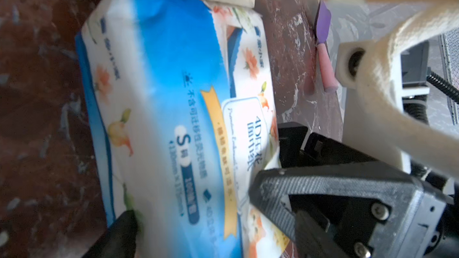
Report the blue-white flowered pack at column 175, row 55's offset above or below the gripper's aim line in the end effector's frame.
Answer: The TCP, moving up or down in gripper coordinates to center on the blue-white flowered pack at column 175, row 55, needs to go 6.5 cm up.
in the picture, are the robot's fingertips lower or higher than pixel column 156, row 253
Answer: The robot's fingertips are higher in the picture.
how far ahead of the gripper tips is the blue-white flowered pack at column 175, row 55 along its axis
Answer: Measured along the approach axis, the fingertips are short of the blue-white flowered pack at column 175, row 55 by 1.6 cm.
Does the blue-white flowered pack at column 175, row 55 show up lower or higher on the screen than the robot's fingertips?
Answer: In the frame, the blue-white flowered pack at column 175, row 55 appears higher than the robot's fingertips.
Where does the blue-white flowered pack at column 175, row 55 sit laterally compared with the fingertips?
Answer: I need to move sideways to line up with the blue-white flowered pack at column 175, row 55, and the move is 1.6 cm to the left.
